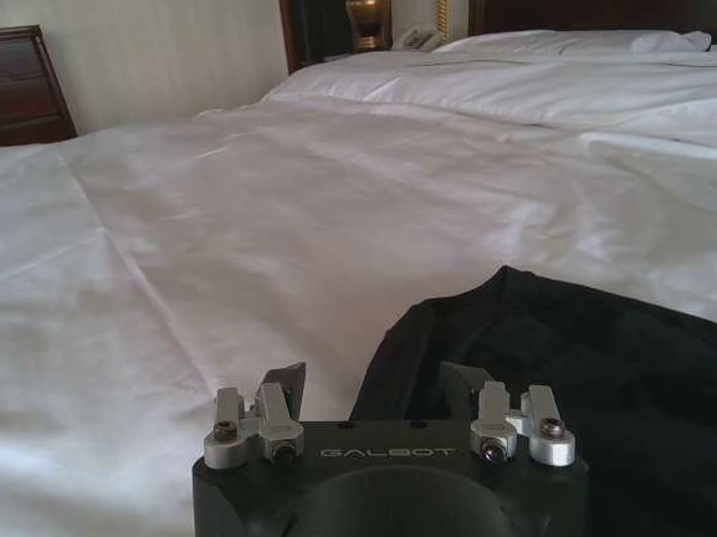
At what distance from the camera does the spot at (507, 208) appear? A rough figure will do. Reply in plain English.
I'd estimate 24 in.
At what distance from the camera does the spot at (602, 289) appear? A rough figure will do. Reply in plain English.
I'd estimate 18 in.
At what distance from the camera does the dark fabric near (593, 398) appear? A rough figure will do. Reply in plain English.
I'd estimate 11 in.
